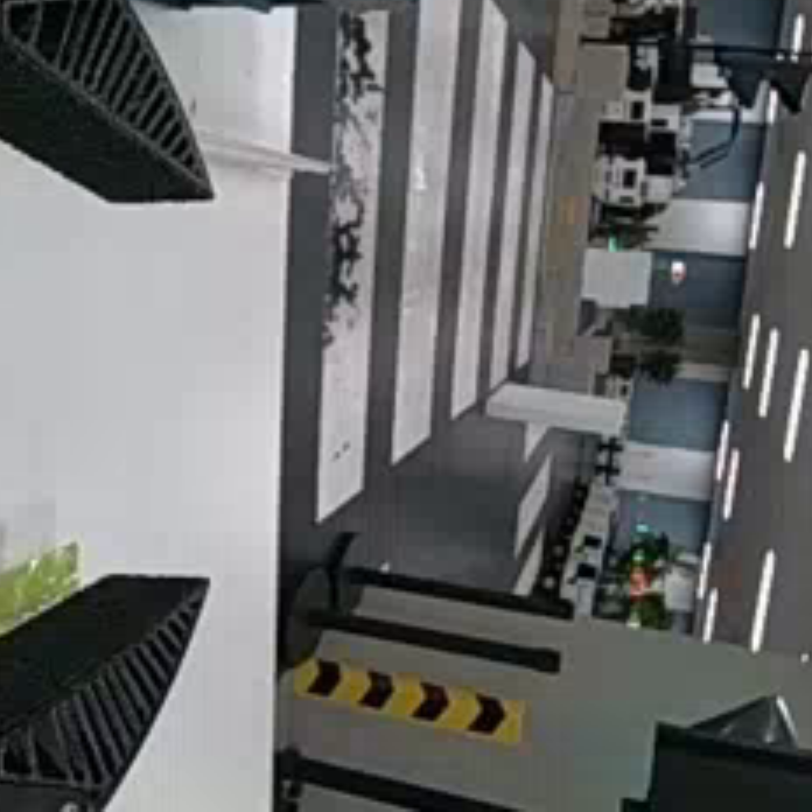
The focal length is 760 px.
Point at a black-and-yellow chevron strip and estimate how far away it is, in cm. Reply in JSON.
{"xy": [446, 708], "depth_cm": 244.6}
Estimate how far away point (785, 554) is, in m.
7.791
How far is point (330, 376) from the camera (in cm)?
258.8
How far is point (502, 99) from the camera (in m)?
4.416
